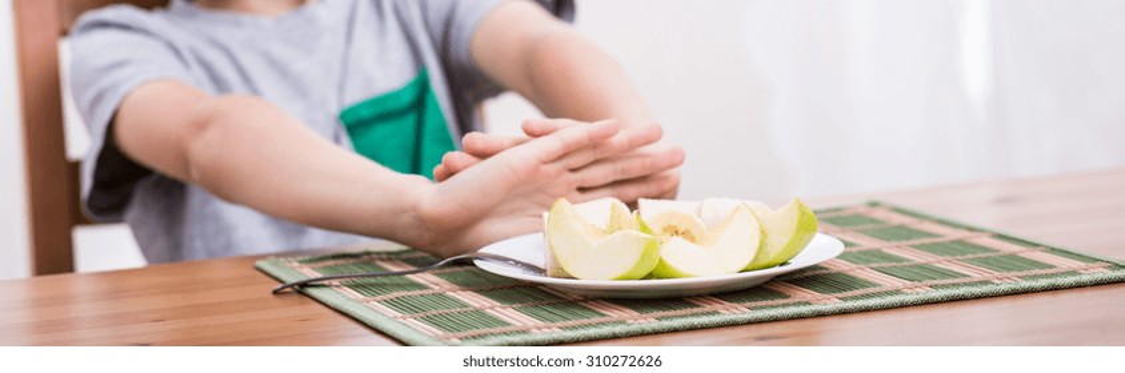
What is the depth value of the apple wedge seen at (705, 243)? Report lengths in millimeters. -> Approximately 1146 millimeters.
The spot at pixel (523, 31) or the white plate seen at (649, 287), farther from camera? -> The spot at pixel (523, 31).
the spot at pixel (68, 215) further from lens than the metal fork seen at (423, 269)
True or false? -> True.
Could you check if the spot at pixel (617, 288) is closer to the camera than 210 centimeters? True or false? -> True.
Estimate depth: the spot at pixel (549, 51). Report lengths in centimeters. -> Approximately 175.8 centimeters.
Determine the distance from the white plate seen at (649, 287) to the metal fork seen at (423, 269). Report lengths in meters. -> Approximately 0.187 meters.
